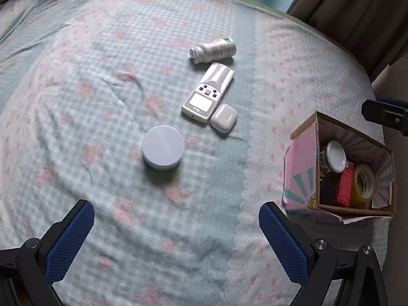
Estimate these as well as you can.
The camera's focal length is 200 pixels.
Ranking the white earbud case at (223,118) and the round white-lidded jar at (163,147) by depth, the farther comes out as the white earbud case.
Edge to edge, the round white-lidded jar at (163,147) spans 2.7 in.
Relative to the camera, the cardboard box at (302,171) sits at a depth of 11.6 in.
